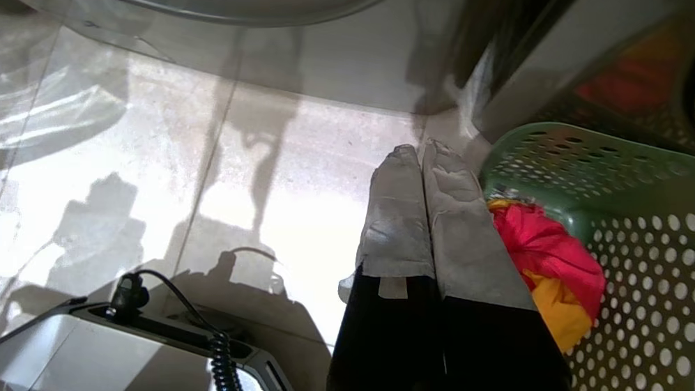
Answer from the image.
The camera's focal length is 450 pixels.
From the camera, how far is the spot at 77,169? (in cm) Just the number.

78.4

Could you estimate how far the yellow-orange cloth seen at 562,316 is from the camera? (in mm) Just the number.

585

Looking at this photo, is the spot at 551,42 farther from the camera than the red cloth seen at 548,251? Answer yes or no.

No.

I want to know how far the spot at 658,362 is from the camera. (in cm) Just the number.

47.8

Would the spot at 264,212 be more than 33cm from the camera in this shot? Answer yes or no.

Yes.

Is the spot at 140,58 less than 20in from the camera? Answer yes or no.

No.

